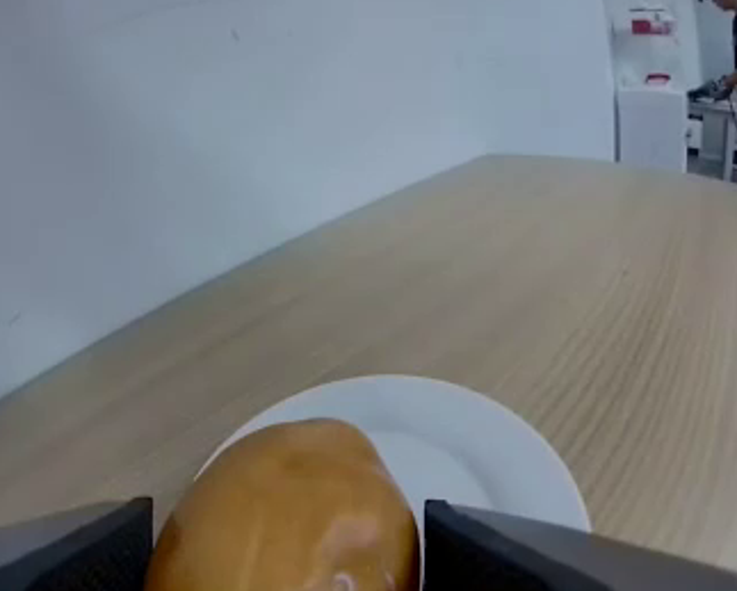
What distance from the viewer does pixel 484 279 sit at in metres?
0.242

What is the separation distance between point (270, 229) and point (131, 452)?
1.019 feet

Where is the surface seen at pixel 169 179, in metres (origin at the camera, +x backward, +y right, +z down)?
(-0.314, -0.201, -0.128)

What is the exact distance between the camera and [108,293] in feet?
0.961

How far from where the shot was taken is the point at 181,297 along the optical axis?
13.04 inches

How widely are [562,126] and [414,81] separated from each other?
1.760 ft

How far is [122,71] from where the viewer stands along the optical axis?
254 millimetres

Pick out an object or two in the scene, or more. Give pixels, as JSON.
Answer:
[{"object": "white plate", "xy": [525, 457]}]

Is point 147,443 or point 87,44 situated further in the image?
point 87,44

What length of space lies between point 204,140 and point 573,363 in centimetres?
37.6

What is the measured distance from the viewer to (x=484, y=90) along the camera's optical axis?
63.3cm

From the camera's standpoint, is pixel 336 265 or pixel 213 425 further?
pixel 336 265

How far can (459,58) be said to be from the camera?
56.8cm

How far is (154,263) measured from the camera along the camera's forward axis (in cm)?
32.1

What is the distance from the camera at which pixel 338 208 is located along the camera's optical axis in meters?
0.466

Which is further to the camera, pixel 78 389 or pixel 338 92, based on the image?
pixel 338 92

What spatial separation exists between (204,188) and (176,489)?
315mm

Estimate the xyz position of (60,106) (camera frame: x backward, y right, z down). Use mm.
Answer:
(-222, -273, -190)
